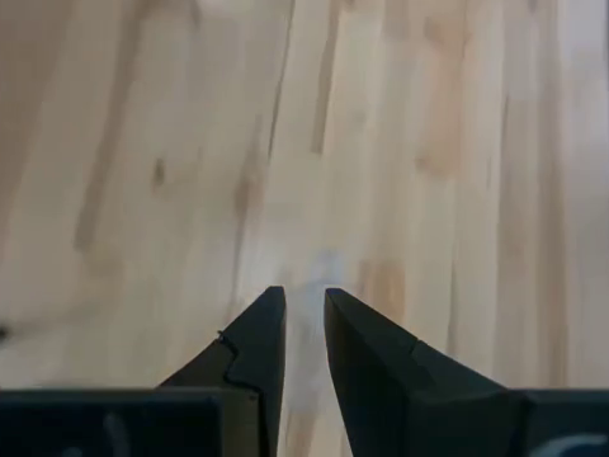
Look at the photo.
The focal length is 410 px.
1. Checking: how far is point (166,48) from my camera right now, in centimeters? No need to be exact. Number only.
34
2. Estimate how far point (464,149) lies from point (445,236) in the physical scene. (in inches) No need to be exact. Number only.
4
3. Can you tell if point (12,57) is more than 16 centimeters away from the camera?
Yes.
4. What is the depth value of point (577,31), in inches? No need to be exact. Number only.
19
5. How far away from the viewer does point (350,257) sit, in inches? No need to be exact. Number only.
14
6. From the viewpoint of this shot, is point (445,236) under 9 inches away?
No.
